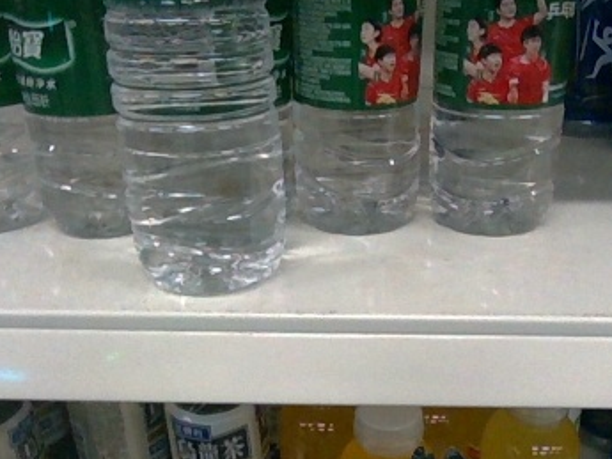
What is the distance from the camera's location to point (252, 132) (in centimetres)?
28.3

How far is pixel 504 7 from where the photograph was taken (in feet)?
1.000

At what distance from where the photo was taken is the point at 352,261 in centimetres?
32.7

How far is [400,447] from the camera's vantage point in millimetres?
387

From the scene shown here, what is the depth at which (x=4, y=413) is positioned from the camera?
0.430m

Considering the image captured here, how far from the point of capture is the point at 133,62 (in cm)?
26.7

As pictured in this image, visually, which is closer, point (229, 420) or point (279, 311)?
point (279, 311)

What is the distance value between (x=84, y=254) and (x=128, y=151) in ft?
0.257

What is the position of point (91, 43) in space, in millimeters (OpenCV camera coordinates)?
(-92, -79, 325)

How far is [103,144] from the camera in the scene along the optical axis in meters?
0.344

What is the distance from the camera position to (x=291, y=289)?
30.3 centimetres

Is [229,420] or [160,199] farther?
[229,420]

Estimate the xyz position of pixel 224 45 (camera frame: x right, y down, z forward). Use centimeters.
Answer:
(-2.8, -6.5, 26.4)

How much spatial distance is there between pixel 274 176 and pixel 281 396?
91mm

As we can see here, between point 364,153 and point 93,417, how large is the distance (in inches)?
10.03

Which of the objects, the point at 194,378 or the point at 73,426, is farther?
the point at 73,426

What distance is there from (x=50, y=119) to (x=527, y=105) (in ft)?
0.708

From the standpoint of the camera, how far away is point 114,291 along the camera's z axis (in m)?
0.307

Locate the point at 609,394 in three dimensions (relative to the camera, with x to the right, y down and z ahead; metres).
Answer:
(0.119, 0.065, 0.265)

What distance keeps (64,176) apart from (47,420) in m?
0.219

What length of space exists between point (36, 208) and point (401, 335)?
0.216 m
